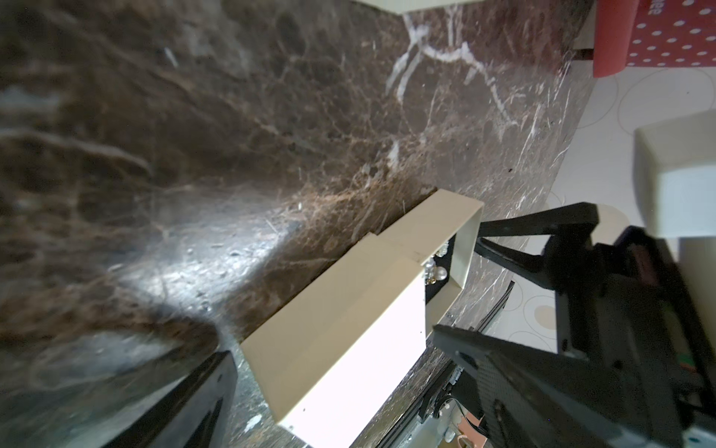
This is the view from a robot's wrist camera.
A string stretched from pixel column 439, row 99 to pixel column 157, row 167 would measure 0.134 meters.
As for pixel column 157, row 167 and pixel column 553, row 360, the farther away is pixel column 553, row 360.
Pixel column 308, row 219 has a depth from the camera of 0.107 meters.
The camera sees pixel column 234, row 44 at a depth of 0.068 meters.
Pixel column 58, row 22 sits 0.048 meters from the camera.
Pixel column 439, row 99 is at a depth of 0.140 meters.
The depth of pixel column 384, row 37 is 0.100 meters.
